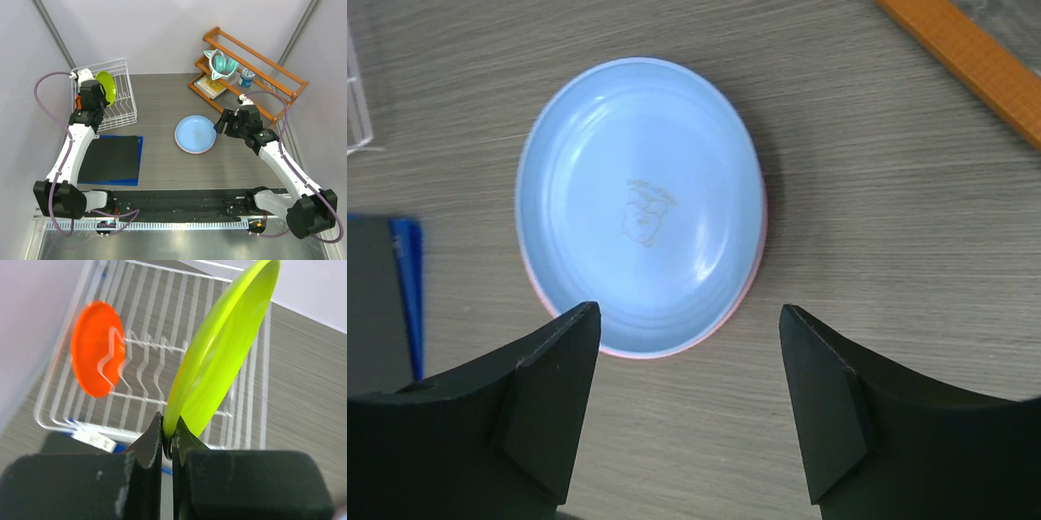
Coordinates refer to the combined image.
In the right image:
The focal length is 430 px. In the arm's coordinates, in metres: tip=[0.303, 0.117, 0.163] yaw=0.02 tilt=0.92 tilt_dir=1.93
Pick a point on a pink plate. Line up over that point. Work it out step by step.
Pink plate: pixel (756, 265)
Where the gripper would land: (780, 282)
Offset right in the picture ≈ -0.008 m
Offset up in the picture ≈ 0.012 m
Picture right, in the arm's axes = (cos(yaw), sin(yaw)) = (cos(0.02), sin(0.02)) = (1.000, 0.020)
Picture up, in the arm's axes = (-sin(yaw), cos(yaw)) = (-0.020, 1.000)
Move = offset right × picture right + offset up × picture up = -0.008 × (1.000, 0.020) + 0.012 × (-0.020, 1.000) = (-0.008, 0.012) m
Target = tip + move = (0.303, 0.117) + (-0.008, 0.012) = (0.295, 0.129) m
Length of the move = √((-0.008)² + 0.012²) = 0.014 m
Already lined up (within 0.02 m)? 0.014 < 0.02, so yes
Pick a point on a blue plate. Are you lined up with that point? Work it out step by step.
Blue plate: pixel (640, 206)
Where the gripper would land: (780, 282)
Offset right in the picture ≈ -0.098 m
Offset up in the picture ≈ 0.053 m
Picture right, in the arm's axes = (cos(yaw), sin(yaw)) = (cos(0.02), sin(0.02)) = (1.000, 0.020)
Picture up, in the arm's axes = (-sin(yaw), cos(yaw)) = (-0.020, 1.000)
Move = offset right × picture right + offset up × picture up = -0.098 × (1.000, 0.020) + 0.053 × (-0.020, 1.000) = (-0.099, 0.051) m
Target = tip + move = (0.303, 0.117) + (-0.099, 0.051) = (0.204, 0.168) m
Length of the move = √((-0.099)² + 0.051²) = 0.111 m
Lined up (within 0.02 m)? 0.111 ≥ 0.02, so no
